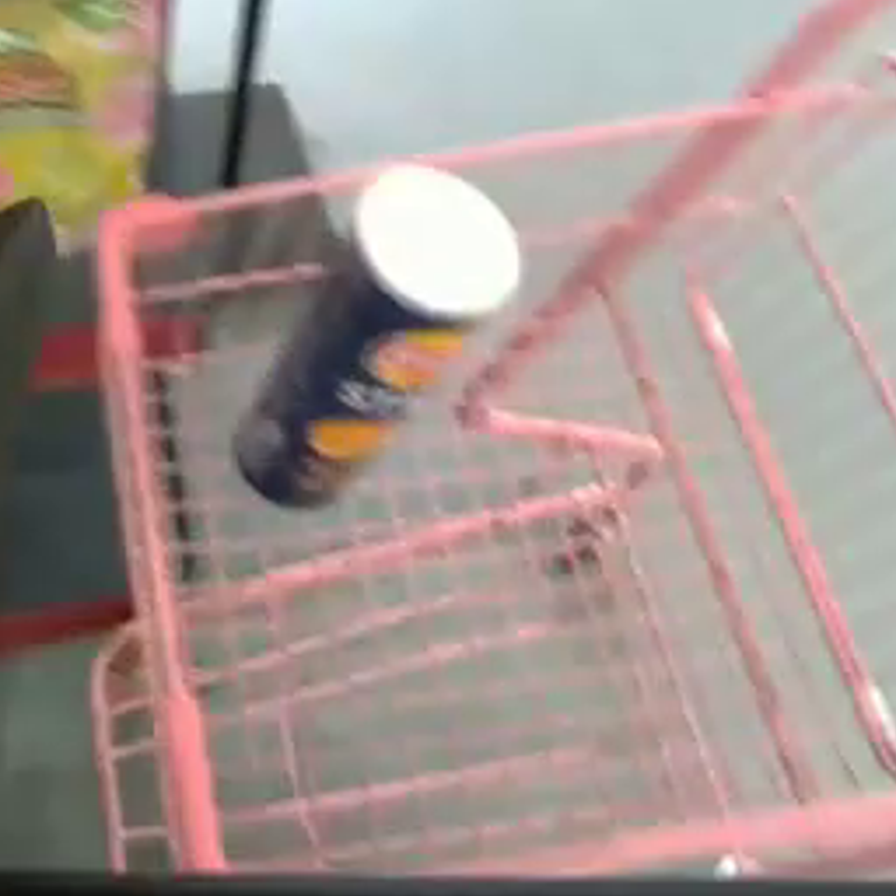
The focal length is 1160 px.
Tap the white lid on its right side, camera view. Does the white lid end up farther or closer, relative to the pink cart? Farther
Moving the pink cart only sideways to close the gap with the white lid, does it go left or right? Left
